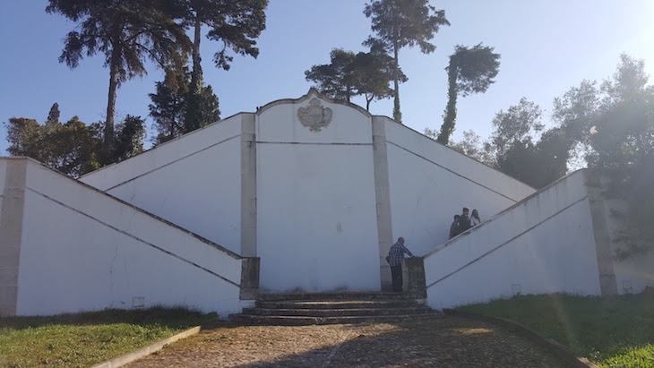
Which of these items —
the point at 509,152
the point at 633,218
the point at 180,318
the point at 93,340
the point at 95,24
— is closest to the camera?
the point at 93,340

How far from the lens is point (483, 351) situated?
6.57 m

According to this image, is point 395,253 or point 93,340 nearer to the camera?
point 93,340

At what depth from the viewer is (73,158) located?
22.9 metres

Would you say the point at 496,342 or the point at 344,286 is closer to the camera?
the point at 496,342

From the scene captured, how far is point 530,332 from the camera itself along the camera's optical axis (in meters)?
7.38

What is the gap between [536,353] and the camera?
6488mm

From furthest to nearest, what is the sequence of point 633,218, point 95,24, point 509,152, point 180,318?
1. point 509,152
2. point 95,24
3. point 633,218
4. point 180,318

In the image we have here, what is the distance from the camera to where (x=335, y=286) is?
12.9m

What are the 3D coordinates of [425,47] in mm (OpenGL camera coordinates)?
(6265, 8754, -30391)

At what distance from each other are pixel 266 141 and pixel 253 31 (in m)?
13.6

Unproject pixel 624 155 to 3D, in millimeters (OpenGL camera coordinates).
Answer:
(6905, 665, -11031)

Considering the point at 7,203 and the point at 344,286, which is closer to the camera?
the point at 7,203

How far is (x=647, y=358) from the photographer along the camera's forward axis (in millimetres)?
5555

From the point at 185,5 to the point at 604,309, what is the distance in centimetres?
2225

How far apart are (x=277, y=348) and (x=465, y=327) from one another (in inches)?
137

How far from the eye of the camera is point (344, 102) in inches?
565

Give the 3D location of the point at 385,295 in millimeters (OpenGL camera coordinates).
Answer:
(1335, -2548, -10828)

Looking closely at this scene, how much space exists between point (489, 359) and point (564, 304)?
14.7ft

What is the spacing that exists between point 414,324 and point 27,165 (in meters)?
8.58

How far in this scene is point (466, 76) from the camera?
31281 millimetres

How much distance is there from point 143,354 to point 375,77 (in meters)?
25.6

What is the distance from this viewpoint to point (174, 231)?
10266 millimetres
